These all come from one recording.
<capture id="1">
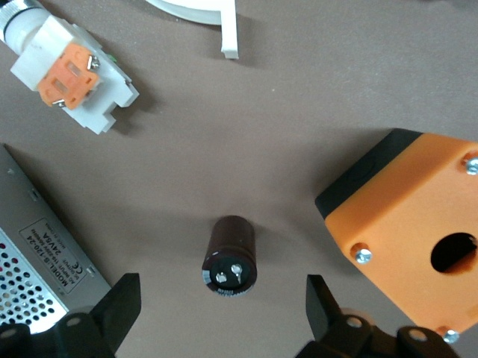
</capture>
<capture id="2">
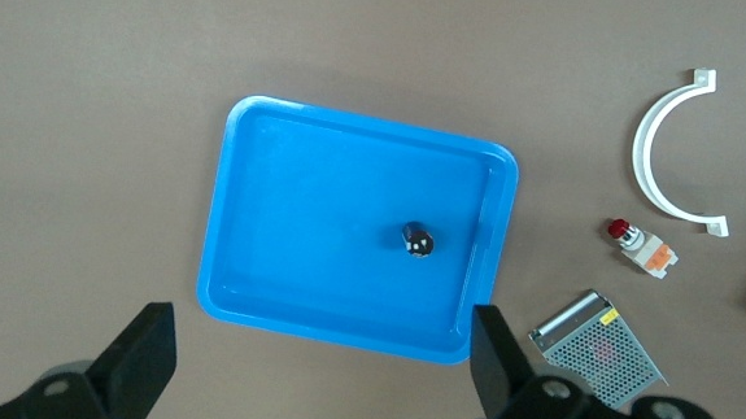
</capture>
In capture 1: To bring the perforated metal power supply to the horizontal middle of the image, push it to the right.
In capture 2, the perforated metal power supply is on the right.
